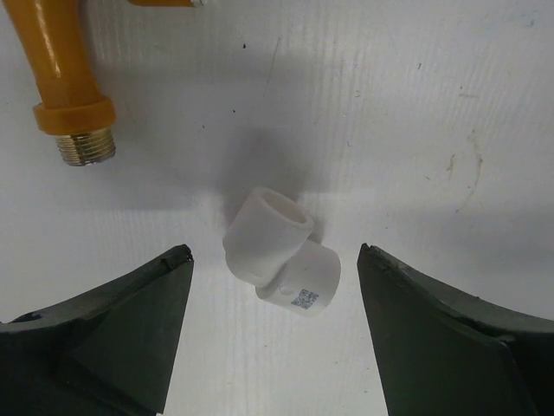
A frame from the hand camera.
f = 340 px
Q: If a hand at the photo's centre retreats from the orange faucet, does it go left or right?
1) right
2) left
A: 1
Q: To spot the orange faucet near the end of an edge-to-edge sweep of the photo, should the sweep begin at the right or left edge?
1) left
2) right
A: 2
